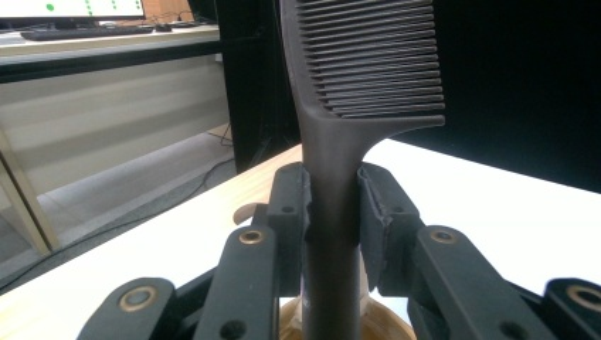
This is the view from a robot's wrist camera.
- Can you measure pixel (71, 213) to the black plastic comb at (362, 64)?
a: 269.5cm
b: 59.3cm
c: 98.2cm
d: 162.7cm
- d: 162.7cm
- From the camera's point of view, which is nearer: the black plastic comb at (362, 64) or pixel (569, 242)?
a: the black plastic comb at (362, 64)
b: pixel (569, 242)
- a: the black plastic comb at (362, 64)
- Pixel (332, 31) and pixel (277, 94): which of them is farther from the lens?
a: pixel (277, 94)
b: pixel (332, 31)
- a: pixel (277, 94)
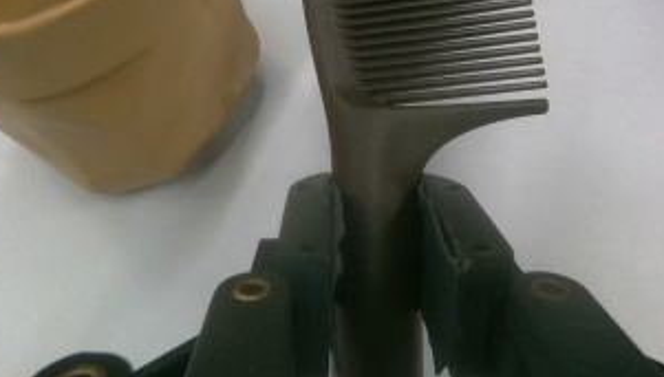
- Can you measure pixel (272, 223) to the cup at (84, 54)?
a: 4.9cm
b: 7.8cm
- b: 7.8cm
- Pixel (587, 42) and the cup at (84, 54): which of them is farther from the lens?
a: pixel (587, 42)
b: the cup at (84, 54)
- a: pixel (587, 42)
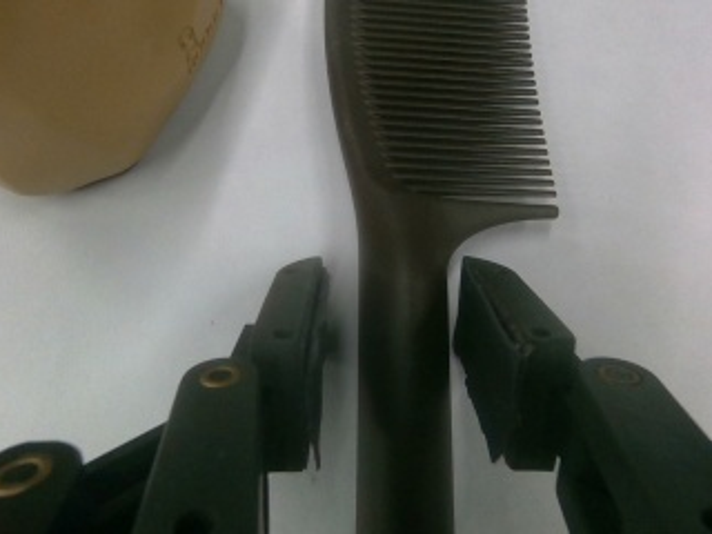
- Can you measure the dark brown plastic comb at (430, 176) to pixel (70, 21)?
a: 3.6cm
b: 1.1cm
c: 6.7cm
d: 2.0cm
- c: 6.7cm
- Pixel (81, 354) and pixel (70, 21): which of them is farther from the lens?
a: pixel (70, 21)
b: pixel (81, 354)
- b: pixel (81, 354)
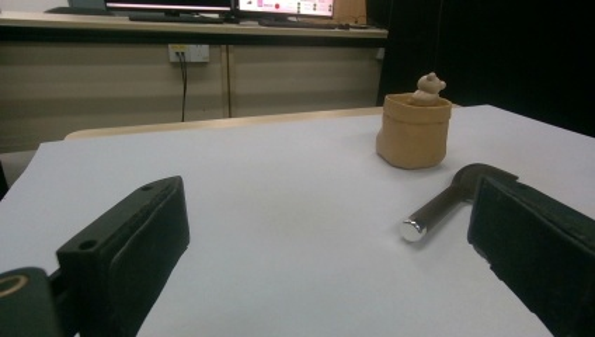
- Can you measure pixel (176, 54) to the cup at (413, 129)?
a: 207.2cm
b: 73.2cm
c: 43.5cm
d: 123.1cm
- d: 123.1cm
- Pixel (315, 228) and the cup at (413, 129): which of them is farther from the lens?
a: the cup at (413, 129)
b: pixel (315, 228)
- a: the cup at (413, 129)
